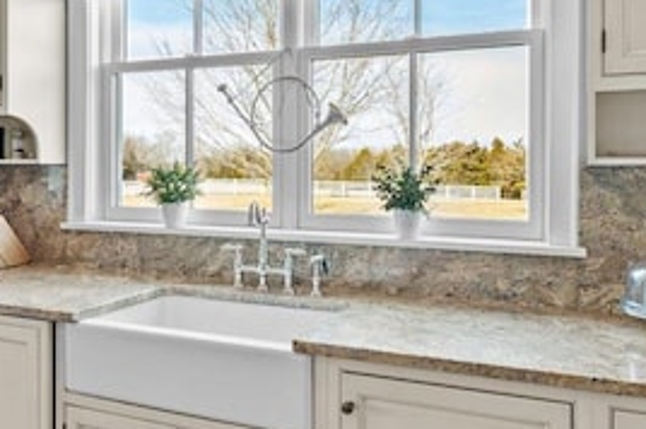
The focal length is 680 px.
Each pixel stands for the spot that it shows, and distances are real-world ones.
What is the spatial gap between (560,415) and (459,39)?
4.20 feet

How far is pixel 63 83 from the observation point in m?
2.84

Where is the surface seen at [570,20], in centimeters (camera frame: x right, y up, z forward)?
(76, 60, 204)

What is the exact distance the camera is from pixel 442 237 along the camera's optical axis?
2.29 meters

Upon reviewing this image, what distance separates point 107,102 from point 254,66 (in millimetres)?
730

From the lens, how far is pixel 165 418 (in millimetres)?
1902

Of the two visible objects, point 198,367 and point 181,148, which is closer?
point 198,367

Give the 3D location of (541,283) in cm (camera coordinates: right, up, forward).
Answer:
(67, -21, 208)

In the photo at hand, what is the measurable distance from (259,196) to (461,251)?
2.72 ft

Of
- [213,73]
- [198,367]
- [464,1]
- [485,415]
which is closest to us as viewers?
[485,415]

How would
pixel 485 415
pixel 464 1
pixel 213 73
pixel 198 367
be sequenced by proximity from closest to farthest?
pixel 485 415 → pixel 198 367 → pixel 464 1 → pixel 213 73

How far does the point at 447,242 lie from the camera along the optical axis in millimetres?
2200

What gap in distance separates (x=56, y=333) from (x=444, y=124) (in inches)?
55.4

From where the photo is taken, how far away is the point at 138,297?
2284mm

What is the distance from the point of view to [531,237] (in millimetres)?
2179

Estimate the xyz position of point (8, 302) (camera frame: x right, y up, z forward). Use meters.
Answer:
(-0.98, -0.27, 2.14)

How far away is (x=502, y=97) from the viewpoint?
2217 mm

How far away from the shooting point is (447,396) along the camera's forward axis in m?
1.58

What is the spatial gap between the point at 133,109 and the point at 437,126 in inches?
51.8

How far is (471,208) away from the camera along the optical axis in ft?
7.45

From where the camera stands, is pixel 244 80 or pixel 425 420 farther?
pixel 244 80

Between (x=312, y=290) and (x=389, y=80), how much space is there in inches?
30.9

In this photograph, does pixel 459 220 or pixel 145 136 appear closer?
pixel 459 220
